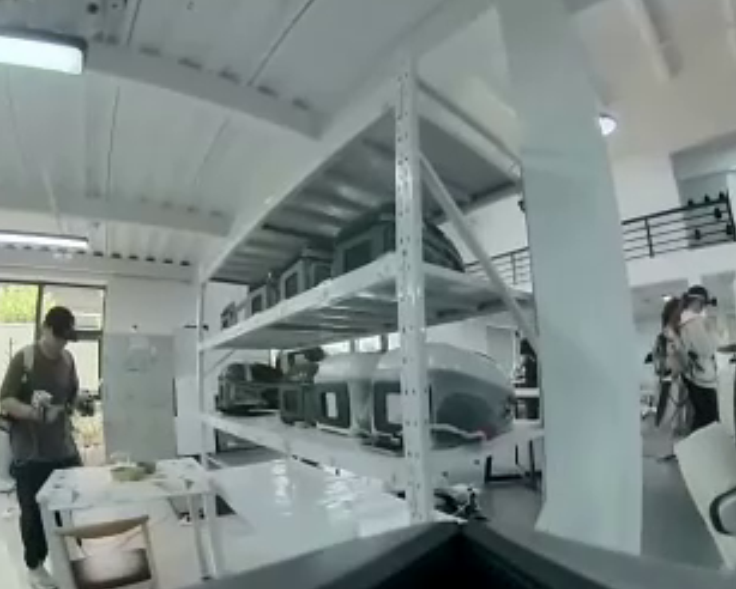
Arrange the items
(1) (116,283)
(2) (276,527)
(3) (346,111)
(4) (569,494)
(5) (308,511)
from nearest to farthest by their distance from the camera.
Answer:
(4) (569,494) < (2) (276,527) < (5) (308,511) < (3) (346,111) < (1) (116,283)

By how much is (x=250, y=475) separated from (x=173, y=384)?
2.956 metres

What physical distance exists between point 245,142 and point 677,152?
22.748ft

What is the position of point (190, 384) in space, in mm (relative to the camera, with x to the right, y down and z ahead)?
(-2295, 1087, 4484)

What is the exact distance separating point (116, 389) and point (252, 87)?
371.8 cm

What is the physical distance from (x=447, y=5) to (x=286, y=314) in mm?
1518

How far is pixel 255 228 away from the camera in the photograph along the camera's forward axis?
1.533m

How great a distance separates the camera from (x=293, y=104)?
2213mm

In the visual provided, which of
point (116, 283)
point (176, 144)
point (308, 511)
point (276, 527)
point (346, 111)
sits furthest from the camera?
point (116, 283)

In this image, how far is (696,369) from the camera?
6.297 ft

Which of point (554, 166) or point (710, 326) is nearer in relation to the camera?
point (554, 166)

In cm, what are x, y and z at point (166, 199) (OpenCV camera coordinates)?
(-190.1, -90.2, 333.1)

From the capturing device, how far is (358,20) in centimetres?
160.5

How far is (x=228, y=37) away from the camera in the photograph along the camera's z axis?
169.6 centimetres

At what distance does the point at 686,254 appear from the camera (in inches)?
171.12

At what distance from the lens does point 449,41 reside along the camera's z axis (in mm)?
1416

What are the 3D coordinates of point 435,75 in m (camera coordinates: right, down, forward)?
(0.279, -1.062, 1.613)

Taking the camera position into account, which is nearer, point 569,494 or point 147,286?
point 569,494

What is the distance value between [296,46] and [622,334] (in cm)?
201.4

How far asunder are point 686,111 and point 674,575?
7.647 meters

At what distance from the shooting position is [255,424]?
1.376 metres

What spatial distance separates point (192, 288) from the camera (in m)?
4.785

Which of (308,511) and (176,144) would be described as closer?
(308,511)
